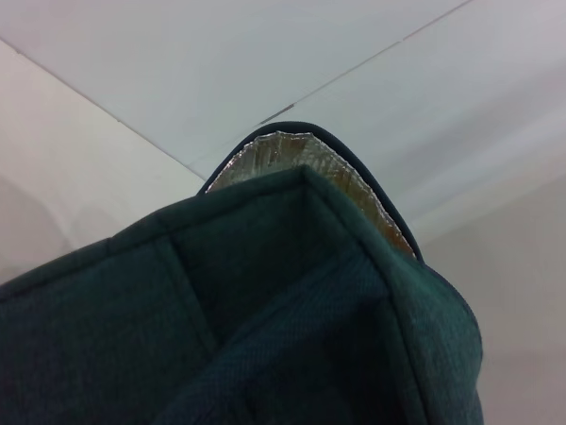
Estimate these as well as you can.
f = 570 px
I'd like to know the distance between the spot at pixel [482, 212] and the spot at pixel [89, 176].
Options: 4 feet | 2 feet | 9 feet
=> 4 feet
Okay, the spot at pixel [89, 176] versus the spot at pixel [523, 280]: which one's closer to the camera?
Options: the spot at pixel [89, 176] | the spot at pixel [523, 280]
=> the spot at pixel [89, 176]
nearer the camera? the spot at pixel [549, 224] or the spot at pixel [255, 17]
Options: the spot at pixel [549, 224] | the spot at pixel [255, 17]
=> the spot at pixel [255, 17]
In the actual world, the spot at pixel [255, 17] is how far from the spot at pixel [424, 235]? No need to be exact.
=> 4 feet.
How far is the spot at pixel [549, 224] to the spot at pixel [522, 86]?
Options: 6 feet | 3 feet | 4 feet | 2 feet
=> 3 feet
